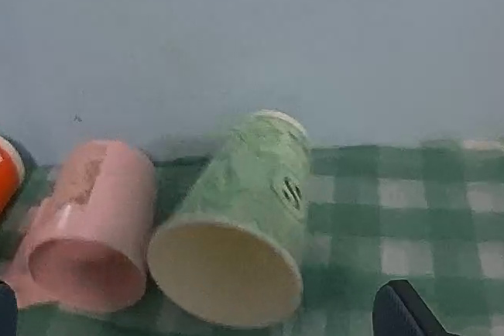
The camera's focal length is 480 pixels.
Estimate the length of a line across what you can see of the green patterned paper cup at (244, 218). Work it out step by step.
True size ~ 7.5 cm
Edge pixels: (171, 213), (307, 223)
Apparent size = sqrt((307 - 171)**2 + (223 - 213)**2) = 136 px
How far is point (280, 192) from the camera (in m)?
0.259
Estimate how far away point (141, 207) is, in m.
0.297
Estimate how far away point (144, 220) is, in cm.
29.2
